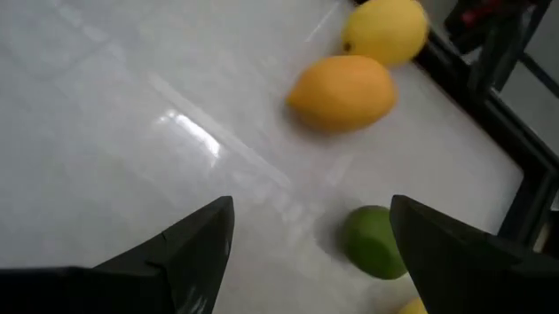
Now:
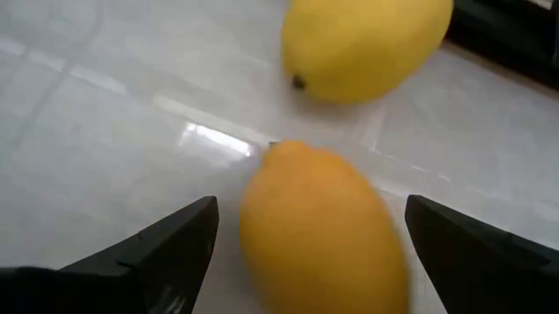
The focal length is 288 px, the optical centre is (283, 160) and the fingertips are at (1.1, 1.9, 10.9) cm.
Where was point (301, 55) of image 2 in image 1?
[356, 33]
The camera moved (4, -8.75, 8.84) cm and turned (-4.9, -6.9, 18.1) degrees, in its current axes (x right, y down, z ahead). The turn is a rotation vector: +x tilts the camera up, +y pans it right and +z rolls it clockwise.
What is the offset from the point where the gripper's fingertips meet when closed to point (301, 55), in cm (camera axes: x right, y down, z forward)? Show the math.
Match in image 1: (356, 33)
Lens distortion: small
With the camera's turn undone = (356, 33) rotated by (4.9, 6.9, -18.1) degrees = (347, -26)
Disparity in y = -26 - 55 = -81 px
Pixels from centre = -26 - 160 = -186 px
Depth = (focal length · move down - pixels from centre · move ahead) / disparity = (288 · (-8.75) - (-186) · 8.84) / (-81) = (-2520 - (-1644.24)) / (-81) = -875.76 / (-81) = 10.8 cm
Right of the camera = (x - centre x) · depth / focal length = (301 - 283) · 10.8 / 288 = 0.7 cm
Down from the camera = (y - centre y) · depth / focal length = (55 - 160) · 10.8 / 288 = -3.9 cm
From the fingertips = (right, down, depth) - fingertips = (0.7, -3.9, 10.8) - (1.1, 1.9, 10.9) = (-0.4, -5.8, -0.1) cm
Between the fingers? no
